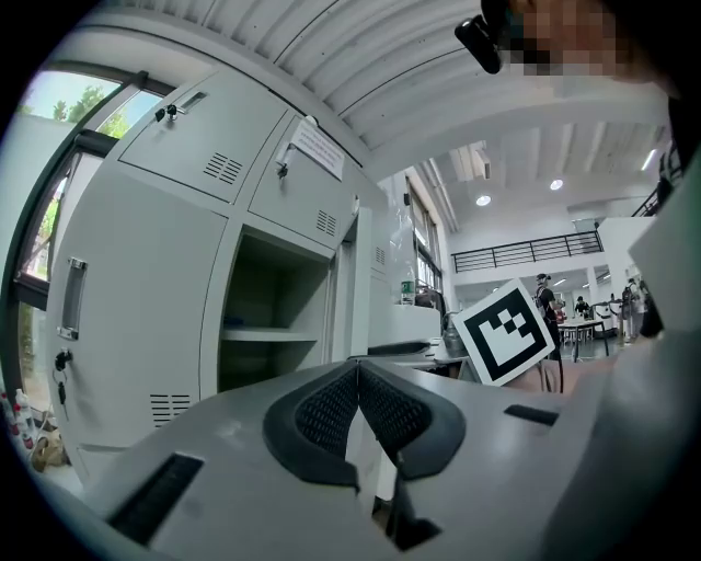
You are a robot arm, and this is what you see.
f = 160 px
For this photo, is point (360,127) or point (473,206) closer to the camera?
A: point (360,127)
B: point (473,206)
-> A
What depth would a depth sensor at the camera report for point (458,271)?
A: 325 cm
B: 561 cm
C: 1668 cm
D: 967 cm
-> B
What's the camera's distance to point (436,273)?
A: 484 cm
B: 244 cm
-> A
